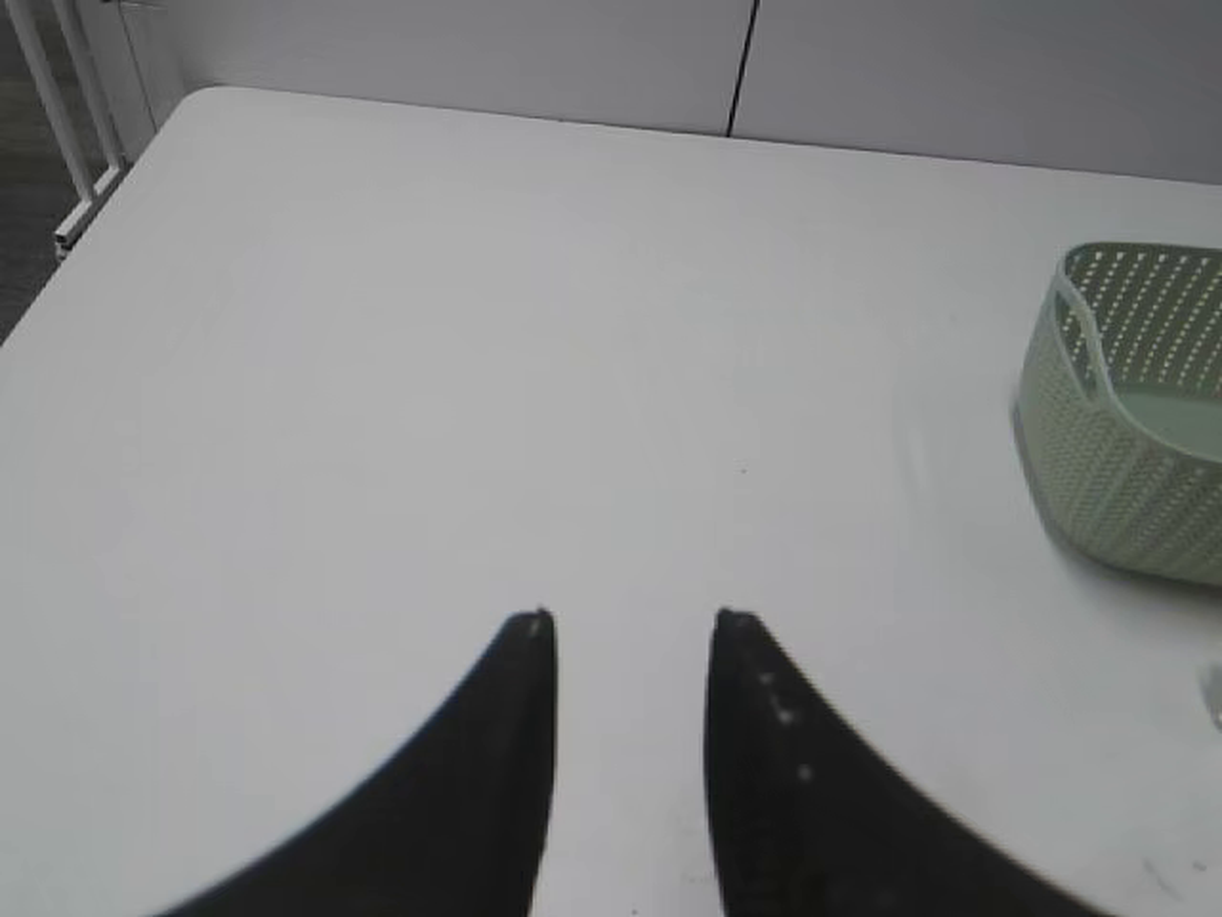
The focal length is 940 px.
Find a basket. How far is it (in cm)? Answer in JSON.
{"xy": [1129, 442], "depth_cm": 33.5}
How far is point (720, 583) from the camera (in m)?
0.384
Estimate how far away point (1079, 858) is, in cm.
31.6
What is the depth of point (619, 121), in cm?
64.1
